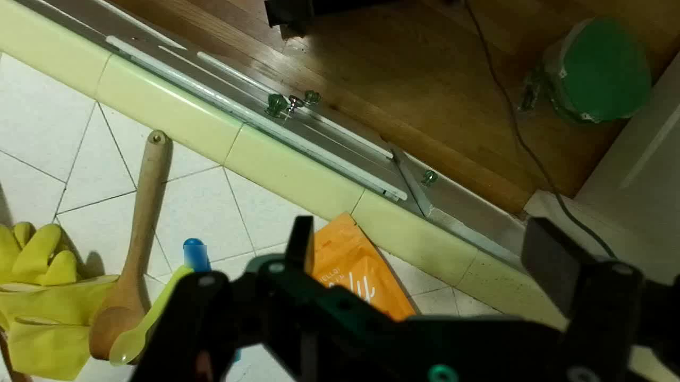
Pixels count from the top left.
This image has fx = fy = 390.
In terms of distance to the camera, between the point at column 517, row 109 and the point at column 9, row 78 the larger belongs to the point at column 517, row 109.
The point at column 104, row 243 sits 475 mm from the camera.
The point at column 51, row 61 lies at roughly 416 mm from the camera.
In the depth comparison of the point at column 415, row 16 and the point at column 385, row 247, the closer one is the point at column 385, row 247.
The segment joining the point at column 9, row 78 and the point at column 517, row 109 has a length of 1318 mm.
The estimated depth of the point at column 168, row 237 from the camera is 470 mm.
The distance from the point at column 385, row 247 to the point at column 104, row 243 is 341 mm.
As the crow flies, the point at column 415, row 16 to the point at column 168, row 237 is 1098 mm.
